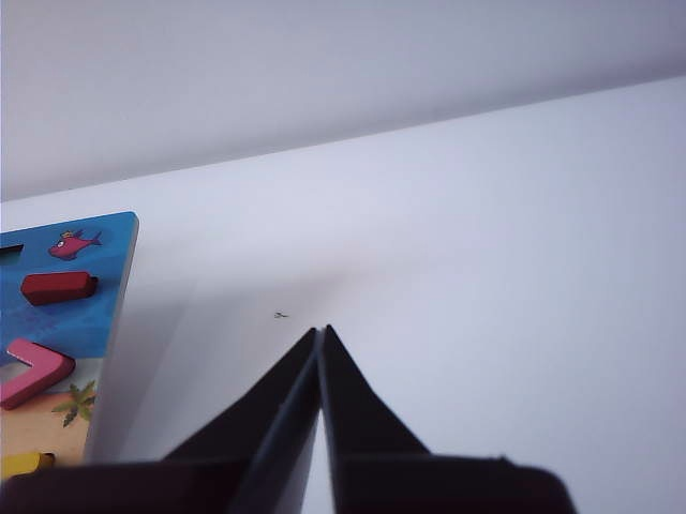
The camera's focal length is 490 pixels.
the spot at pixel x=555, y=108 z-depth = 0.50 m
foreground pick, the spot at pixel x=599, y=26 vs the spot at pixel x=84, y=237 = the spot at pixel x=84, y=237
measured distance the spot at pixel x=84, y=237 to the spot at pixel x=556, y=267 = 0.28 m
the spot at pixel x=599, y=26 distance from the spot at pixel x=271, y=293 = 0.45 m
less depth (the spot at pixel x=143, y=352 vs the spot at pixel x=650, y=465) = the spot at pixel x=650, y=465
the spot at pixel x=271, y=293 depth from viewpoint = 0.32 m
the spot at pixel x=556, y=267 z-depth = 0.30 m
